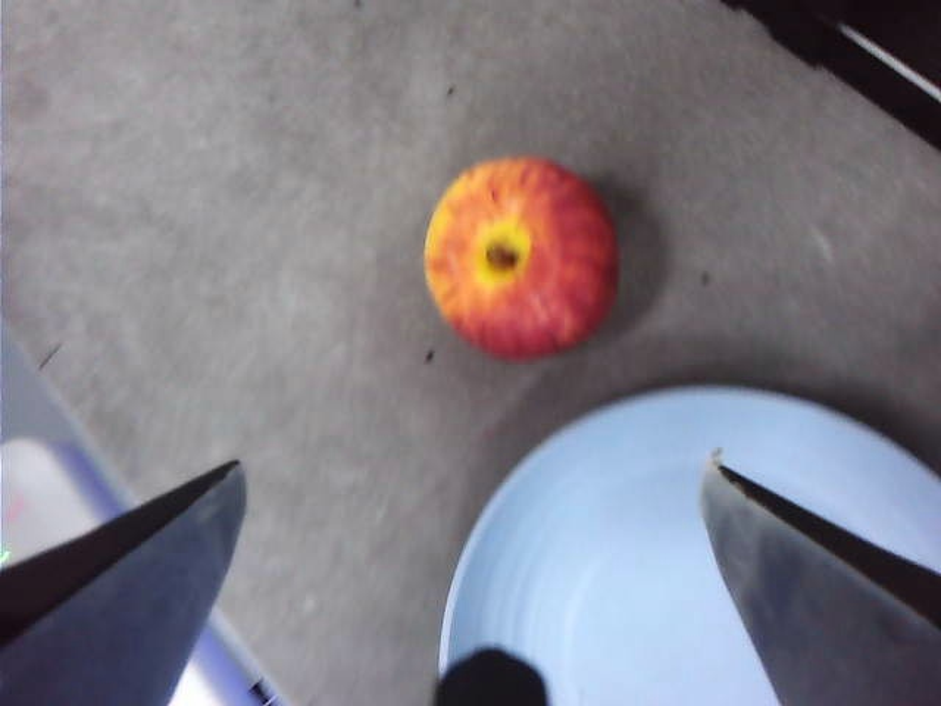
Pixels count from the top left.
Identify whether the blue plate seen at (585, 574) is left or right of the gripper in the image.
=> right
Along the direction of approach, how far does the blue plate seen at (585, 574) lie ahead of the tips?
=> 9.4 centimeters
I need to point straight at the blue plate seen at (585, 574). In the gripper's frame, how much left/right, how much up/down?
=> right by 4.1 centimeters / down by 10.2 centimeters
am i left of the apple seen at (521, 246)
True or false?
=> true
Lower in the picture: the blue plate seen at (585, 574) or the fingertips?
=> the blue plate seen at (585, 574)
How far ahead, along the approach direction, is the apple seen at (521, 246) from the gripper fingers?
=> 10.0 centimeters
